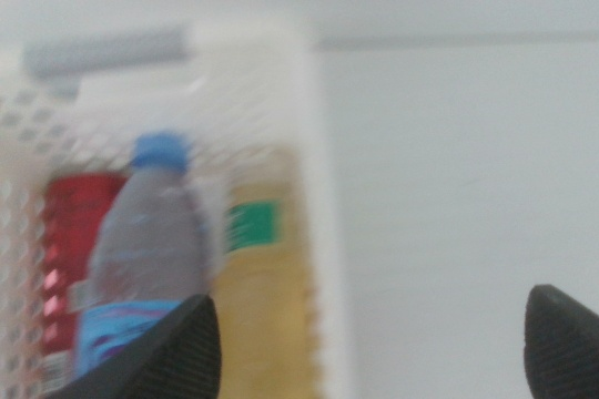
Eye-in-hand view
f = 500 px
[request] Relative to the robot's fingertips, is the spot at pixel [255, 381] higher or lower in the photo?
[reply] lower
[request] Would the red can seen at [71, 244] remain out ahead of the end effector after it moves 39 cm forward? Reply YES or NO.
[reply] NO
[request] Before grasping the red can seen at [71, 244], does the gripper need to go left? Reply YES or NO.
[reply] YES
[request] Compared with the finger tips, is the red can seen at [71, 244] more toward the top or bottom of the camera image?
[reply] top
